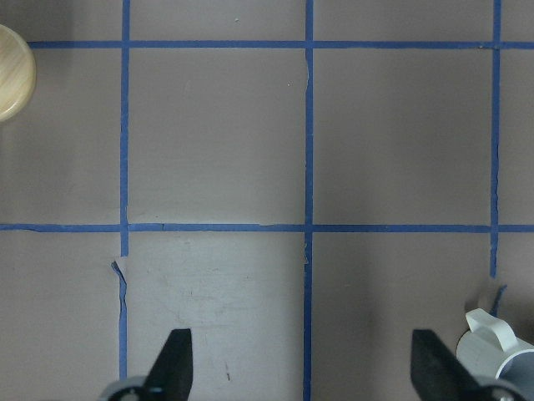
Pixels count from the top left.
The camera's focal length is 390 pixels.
- In gripper-forward terms, how far away is the cup near (490, 351) from the tips in inches?
- The gripper's remaining advance to be level with the cup near (490, 351) is 10.2 inches.
- Left/right offset of the cup near (490, 351) with respect to the end effector in inches?
- The sideways correction needed to align the end effector with the cup near (490, 351) is 9.2 inches right.
- Teleop question: on the wrist feed, do I drive up or down to aim at the cup near (490, 351)?
- Per the wrist feed, pointing the jaws at the cup near (490, 351) needs a move down.
